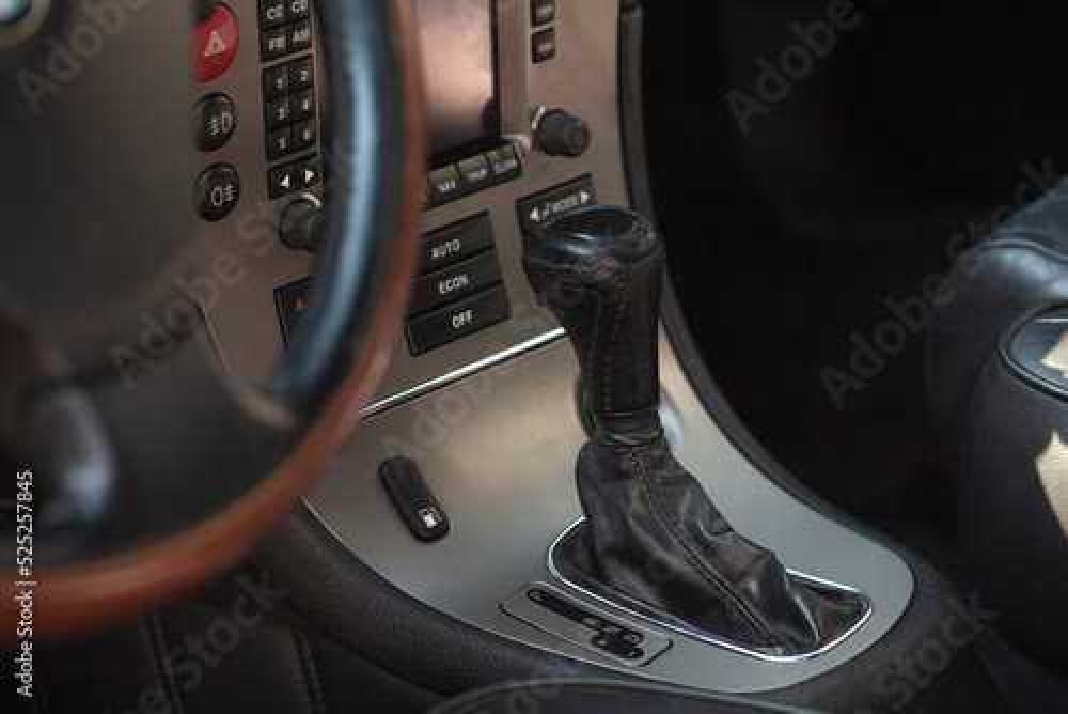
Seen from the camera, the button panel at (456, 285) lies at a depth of 1110 mm.
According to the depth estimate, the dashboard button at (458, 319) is 1112 mm from the camera.
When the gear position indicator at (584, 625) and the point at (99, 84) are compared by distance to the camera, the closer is the point at (99, 84).
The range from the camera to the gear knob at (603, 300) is 985 mm.
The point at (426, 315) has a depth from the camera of 1100 mm.
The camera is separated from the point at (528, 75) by 1123 mm.
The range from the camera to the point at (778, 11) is 1468 mm.
